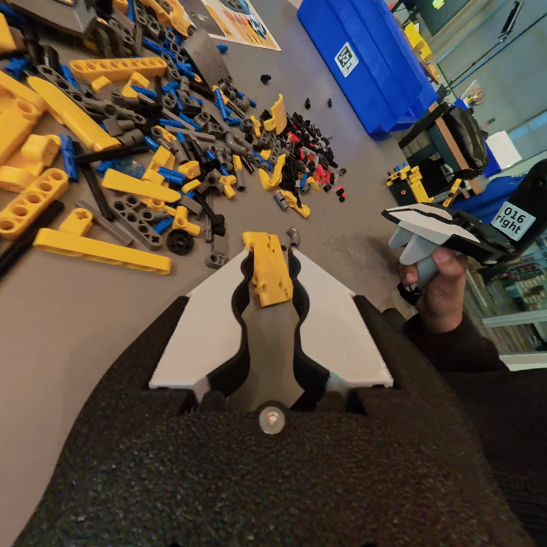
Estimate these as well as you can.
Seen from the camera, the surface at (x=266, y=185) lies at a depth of 0.207 m.
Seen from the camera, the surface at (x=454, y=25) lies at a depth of 4.701 m.
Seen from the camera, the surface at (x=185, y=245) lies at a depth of 0.143 m.
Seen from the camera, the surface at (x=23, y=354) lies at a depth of 0.090 m.
